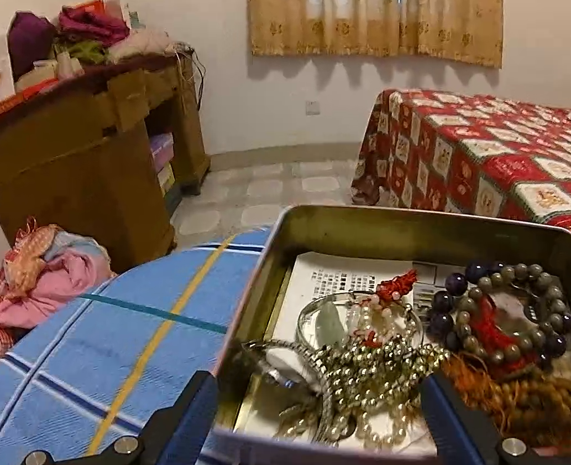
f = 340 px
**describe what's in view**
An open metal tin of beaded jewelry sits on a blue striped cloth between the gripper's fingers, with a wooden desk, a pile of clothes, a red patterned cover and a curtain in the room behind.

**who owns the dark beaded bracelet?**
can't tell from the photo

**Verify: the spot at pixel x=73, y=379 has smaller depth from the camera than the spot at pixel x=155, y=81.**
yes

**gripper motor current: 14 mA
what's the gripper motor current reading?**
14 mA

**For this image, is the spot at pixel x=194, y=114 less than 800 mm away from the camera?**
no

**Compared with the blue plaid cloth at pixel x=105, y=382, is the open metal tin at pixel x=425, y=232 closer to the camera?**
no

